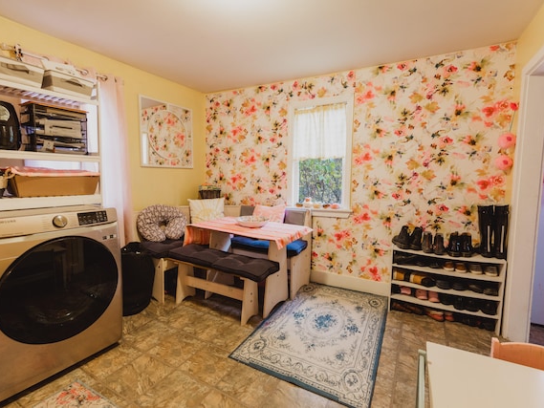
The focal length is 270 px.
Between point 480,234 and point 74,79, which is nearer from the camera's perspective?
point 74,79

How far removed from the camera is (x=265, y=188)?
3.48 metres

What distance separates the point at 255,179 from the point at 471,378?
3.00m

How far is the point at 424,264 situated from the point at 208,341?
194 centimetres

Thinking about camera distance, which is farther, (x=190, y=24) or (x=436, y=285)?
(x=436, y=285)

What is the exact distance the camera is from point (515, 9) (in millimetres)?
1826

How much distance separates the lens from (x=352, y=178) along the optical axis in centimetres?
298

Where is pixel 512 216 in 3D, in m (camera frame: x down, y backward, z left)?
(0.10, -2.13, -1.87)

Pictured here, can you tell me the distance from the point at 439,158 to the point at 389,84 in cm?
87

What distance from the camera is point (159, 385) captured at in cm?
161

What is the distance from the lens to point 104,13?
6.28 ft

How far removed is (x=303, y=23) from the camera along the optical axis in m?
2.02

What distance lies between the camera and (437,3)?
177 centimetres

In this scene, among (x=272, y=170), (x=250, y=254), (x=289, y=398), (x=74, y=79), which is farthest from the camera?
(x=272, y=170)

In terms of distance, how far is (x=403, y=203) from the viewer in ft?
9.04

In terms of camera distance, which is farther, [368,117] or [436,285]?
[368,117]

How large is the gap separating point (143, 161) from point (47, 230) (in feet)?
5.59

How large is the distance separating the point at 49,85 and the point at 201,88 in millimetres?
2047

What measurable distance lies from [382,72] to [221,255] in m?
2.41

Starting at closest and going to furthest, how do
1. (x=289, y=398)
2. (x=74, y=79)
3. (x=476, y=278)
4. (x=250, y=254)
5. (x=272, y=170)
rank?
(x=289, y=398) → (x=74, y=79) → (x=476, y=278) → (x=250, y=254) → (x=272, y=170)

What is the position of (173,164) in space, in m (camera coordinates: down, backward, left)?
(-0.50, -3.43, 1.25)

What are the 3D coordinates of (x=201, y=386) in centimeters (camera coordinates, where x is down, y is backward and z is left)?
(109, -161, 42)

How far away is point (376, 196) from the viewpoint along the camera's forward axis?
2.88m
